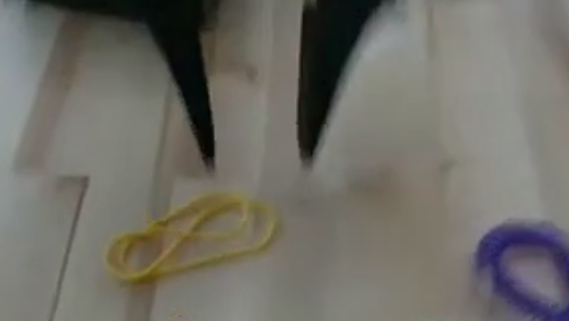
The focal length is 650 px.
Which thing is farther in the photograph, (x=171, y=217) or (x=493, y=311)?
(x=171, y=217)

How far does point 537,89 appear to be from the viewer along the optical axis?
363 millimetres

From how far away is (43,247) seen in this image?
30.0cm

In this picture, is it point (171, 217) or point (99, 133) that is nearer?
point (171, 217)

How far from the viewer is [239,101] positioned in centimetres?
35.9

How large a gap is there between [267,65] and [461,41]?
11.3cm

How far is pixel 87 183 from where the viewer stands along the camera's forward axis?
0.33m

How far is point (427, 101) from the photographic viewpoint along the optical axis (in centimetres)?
35.9

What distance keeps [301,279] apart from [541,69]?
19.0 cm

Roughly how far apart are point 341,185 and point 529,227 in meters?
0.09

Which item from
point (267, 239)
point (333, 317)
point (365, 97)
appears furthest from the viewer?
point (365, 97)

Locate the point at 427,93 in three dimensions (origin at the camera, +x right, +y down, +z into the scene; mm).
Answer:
(77, -35, 362)

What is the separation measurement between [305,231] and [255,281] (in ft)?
0.12

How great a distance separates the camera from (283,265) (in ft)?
0.96

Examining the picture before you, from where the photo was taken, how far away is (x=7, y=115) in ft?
1.17

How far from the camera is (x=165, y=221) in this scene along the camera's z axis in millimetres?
307

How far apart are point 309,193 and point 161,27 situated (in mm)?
115

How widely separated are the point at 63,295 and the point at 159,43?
0.12 meters

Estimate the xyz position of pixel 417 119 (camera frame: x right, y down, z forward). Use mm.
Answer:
(69, -21, 350)

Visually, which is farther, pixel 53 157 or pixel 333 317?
pixel 53 157

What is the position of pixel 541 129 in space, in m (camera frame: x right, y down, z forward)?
(0.132, -0.015, 0.345)

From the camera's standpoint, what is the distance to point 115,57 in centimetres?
38.3

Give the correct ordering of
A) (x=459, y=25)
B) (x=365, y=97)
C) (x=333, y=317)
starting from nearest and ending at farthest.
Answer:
1. (x=333, y=317)
2. (x=365, y=97)
3. (x=459, y=25)
